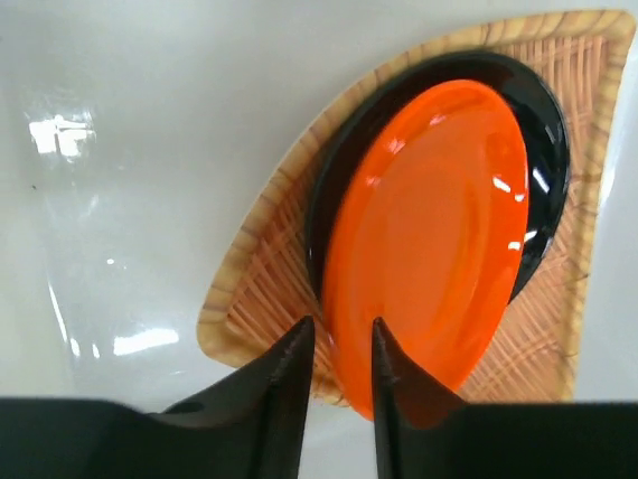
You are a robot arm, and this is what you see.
**Question:** Taking the woven basket tray @ [260, 293] as the fixed target, in which direction, right or left, must the orange plate @ [429, 234] travel within the frame?
**Answer:** left

**Question:** In the camera image, which side of the hand is the black plate @ [521, 86] on: right or left?
**Answer:** right

**Question:** To place the black plate @ [521, 86] at the orange plate @ [429, 234], would a person move it down or up in the picture?
**Answer:** down

**Question:** Toward the black plate @ [521, 86] in the image: is the woven basket tray @ [260, 293] moved up or down?
**Answer:** up

